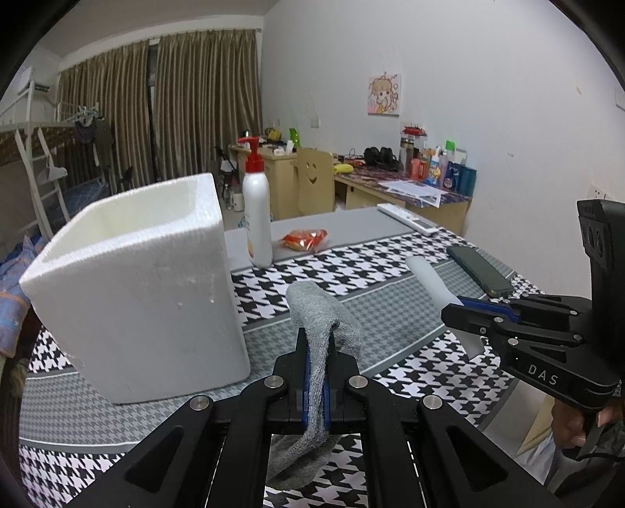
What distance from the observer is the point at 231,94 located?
8.864ft

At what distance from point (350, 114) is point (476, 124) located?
104.6 cm

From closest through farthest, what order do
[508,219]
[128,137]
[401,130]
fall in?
[508,219]
[401,130]
[128,137]

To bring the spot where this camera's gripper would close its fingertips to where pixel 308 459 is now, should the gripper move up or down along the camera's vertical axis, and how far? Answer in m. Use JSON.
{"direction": "down", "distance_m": 0.049}

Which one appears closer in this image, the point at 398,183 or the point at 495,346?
the point at 495,346

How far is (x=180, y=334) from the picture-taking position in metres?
0.149

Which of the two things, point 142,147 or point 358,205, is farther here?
point 142,147

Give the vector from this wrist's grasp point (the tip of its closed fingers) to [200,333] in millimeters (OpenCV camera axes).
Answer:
(-82, 10, 27)

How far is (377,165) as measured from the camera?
1.287 metres

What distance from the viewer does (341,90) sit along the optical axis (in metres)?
1.549

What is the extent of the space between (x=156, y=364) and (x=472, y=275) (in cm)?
47.5

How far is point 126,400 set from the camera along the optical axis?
0.157 m

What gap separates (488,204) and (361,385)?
126.5 cm

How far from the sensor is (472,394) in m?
0.192

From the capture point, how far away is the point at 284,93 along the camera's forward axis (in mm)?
2329

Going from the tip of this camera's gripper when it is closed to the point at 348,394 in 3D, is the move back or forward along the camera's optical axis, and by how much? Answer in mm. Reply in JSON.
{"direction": "back", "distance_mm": 55}

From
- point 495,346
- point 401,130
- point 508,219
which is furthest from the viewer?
point 401,130

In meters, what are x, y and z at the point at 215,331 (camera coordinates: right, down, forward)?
(-0.072, 0.043, 0.162)

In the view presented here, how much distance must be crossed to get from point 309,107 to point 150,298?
2517 millimetres

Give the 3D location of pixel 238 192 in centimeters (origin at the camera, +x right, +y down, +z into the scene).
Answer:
(-90.0, -94.1, 265.3)

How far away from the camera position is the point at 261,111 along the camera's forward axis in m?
3.032

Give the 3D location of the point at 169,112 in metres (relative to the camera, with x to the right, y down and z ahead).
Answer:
(-2.054, -2.253, 2.376)

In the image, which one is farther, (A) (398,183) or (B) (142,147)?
(B) (142,147)

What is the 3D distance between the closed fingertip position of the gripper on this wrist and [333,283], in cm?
22.2

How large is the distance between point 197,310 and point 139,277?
1.80 inches

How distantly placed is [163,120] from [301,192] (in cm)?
285.3

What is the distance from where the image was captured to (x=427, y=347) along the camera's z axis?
0.252 m
